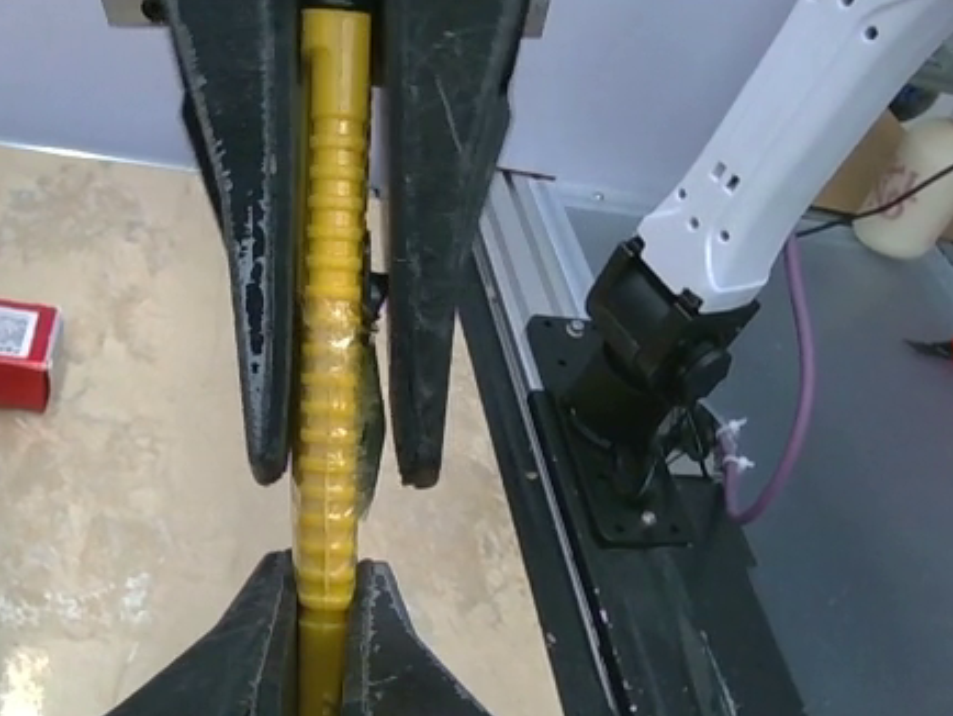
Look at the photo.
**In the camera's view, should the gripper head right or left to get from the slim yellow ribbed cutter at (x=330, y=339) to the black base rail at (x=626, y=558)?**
right

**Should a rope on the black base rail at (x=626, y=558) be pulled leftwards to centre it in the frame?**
yes

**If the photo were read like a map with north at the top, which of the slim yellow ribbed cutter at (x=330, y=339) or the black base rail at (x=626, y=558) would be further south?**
the black base rail

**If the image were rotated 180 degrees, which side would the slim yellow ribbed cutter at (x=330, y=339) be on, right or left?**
right

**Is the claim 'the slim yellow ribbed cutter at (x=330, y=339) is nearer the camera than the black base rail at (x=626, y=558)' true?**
yes

